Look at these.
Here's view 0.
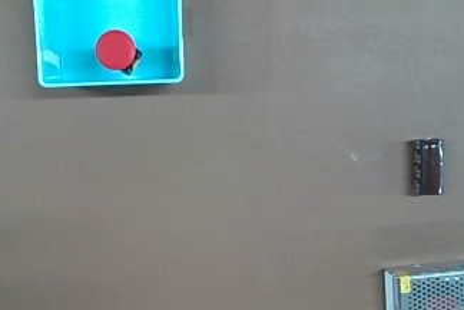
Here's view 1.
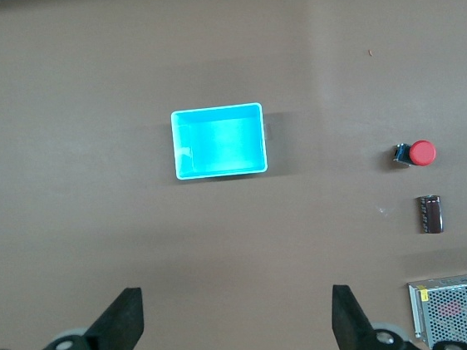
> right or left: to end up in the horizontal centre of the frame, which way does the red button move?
left
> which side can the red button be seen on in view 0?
left
